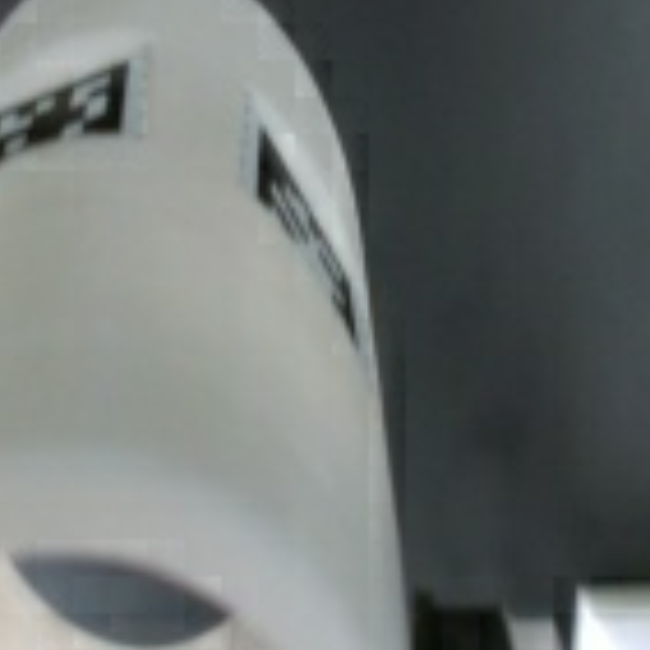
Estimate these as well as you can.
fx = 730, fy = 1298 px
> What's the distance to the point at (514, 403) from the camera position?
25.3 centimeters
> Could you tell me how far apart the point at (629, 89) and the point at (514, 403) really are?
7.0 centimeters
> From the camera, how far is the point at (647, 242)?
24.7 centimeters
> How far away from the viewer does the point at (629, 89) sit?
23.7 centimeters
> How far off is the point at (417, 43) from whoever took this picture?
22.8 centimeters
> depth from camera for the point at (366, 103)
23.0 centimeters
